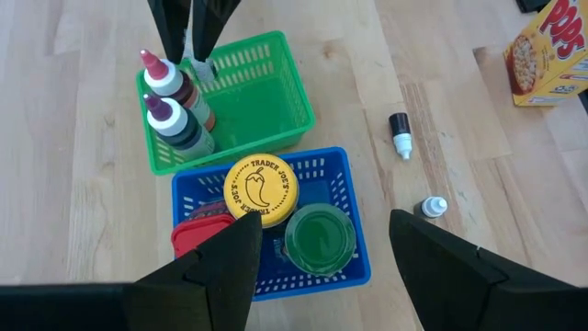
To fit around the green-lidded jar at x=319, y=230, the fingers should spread 4.3 centimetres.
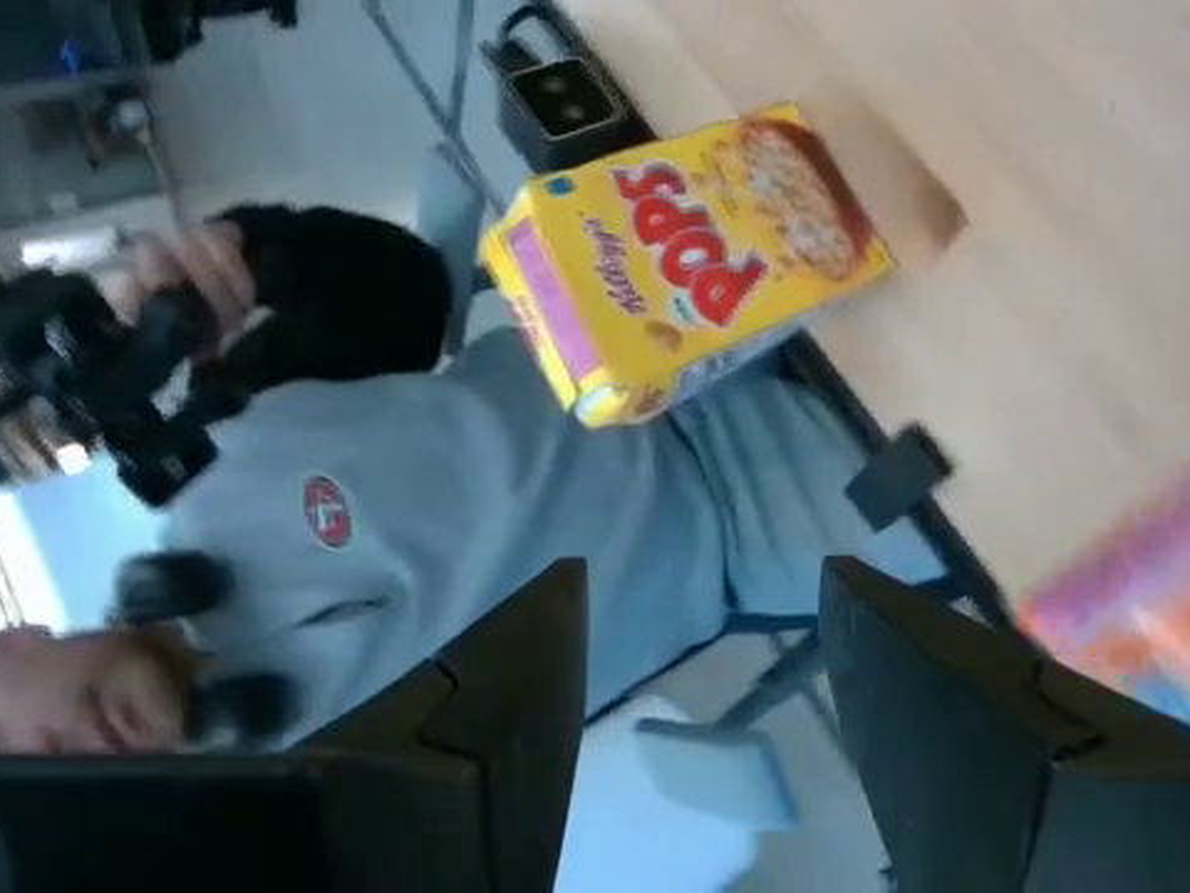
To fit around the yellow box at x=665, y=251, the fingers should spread 7.7 centimetres.
